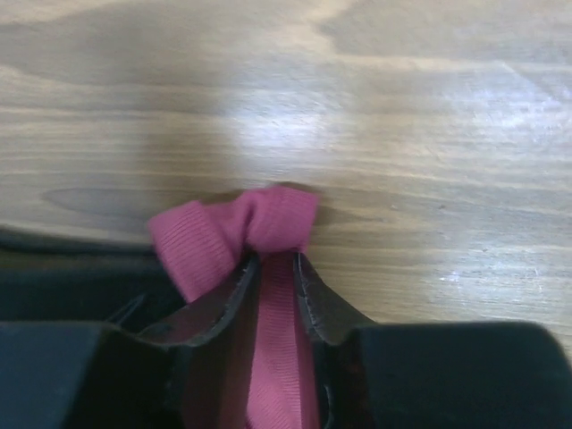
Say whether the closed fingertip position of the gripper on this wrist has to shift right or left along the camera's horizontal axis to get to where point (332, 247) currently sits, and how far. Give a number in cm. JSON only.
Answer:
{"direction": "right", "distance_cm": 2.4}

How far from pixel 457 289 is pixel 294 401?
94 millimetres

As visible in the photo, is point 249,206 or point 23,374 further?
point 249,206

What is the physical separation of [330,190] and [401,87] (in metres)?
0.046

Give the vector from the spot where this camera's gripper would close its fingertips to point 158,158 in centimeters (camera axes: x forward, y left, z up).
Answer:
(0.7, 5.2, 4.5)

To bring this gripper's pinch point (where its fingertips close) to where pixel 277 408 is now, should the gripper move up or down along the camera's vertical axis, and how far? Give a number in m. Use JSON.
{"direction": "down", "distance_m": 0.075}

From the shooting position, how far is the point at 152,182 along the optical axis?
0.524 feet

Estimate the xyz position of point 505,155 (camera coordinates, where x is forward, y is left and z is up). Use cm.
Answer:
(12.4, -7.7, 2.2)

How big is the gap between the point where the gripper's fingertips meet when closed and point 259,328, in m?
0.032

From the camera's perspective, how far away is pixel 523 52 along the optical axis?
115 mm

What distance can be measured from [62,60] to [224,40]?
7.8cm

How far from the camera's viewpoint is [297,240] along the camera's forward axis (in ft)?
0.460

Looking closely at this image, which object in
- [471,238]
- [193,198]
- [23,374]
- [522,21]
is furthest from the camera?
[193,198]

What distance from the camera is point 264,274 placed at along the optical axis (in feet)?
0.488

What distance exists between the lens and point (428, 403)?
0.029m

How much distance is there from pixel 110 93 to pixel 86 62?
0.017 meters

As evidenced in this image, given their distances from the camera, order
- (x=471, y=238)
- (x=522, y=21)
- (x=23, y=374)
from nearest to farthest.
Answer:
(x=23, y=374) → (x=522, y=21) → (x=471, y=238)

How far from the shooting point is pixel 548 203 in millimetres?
125

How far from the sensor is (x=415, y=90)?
0.126 meters

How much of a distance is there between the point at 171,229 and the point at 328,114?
0.237 feet

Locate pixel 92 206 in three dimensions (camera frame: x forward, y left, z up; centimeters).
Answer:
(17.1, 9.5, 0.5)

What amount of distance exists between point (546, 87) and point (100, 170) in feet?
0.597

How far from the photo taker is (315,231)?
14.8 centimetres

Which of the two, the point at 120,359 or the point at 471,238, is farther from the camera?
the point at 471,238

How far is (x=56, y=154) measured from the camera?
0.168 metres

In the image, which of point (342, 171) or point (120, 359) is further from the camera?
point (342, 171)

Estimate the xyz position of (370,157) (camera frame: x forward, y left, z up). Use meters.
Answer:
(0.135, -0.032, 0.023)
